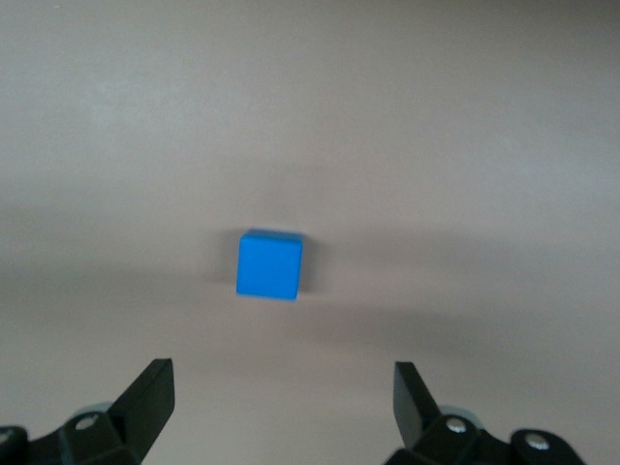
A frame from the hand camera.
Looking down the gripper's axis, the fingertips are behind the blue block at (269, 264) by 0.14 m.
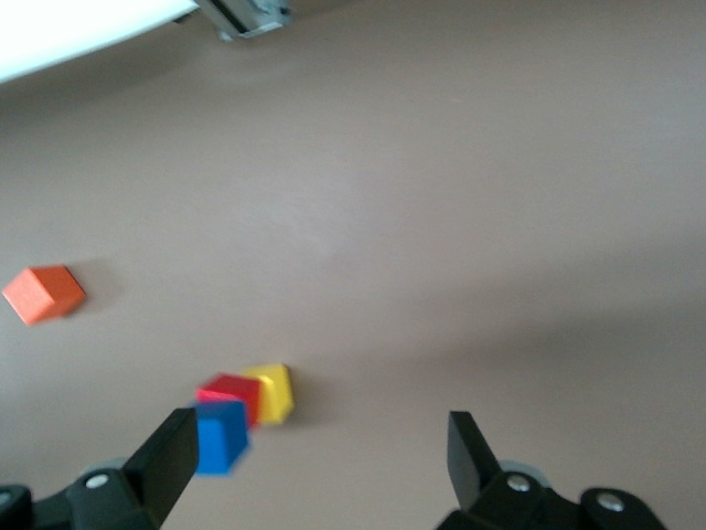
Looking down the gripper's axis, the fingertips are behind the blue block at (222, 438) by 0.19 m.
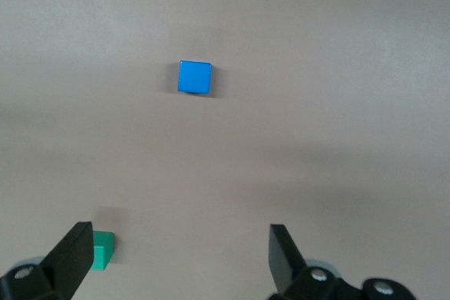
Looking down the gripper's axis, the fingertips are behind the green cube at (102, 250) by 0.35 m.
